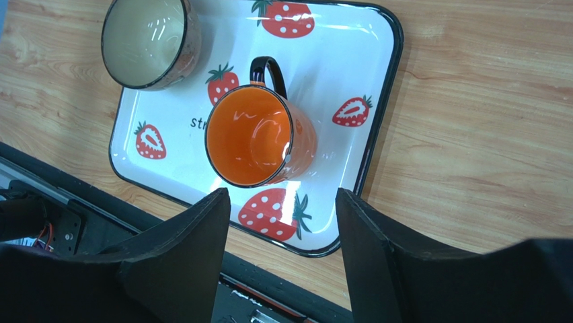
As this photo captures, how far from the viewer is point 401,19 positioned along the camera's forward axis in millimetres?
292

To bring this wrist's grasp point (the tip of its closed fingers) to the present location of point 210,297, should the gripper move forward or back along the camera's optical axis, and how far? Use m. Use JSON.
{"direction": "back", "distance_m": 0.041}

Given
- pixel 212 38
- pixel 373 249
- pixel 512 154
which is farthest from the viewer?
pixel 212 38

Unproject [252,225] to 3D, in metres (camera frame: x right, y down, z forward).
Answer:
(-0.035, 0.076, 0.333)

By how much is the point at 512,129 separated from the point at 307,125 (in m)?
0.183

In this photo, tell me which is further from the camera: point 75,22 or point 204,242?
point 75,22

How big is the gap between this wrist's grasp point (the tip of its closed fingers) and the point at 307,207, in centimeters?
17.5

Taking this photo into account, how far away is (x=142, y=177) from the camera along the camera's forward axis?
15.88 inches

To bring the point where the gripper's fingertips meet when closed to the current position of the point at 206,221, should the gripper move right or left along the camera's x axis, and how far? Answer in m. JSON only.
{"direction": "left", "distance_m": 0.027}

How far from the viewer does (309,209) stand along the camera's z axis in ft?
1.043

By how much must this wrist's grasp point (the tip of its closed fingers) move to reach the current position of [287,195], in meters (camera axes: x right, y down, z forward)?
(0.006, 0.023, 0.178)

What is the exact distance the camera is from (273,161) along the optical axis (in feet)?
1.080

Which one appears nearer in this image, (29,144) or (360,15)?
(360,15)

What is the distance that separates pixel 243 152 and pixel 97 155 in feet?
0.928

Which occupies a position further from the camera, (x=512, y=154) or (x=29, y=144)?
(x=29, y=144)

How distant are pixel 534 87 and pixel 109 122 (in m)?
0.524

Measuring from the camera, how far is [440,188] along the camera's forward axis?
10.81 inches

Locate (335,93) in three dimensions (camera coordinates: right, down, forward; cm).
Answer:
(5.7, -7.0, 31.1)

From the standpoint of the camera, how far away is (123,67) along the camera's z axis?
355 mm

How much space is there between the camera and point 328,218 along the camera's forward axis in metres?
0.310

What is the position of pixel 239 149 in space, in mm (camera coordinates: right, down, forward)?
(-47, -10, 310)

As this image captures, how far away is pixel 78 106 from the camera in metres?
0.471

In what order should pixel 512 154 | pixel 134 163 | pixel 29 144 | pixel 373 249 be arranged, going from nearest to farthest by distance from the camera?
pixel 373 249 → pixel 512 154 → pixel 134 163 → pixel 29 144

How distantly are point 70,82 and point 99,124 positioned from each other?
4.13 inches

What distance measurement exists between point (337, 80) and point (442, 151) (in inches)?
4.94

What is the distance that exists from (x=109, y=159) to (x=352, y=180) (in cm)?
34.4

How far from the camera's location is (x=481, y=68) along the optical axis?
0.870 ft
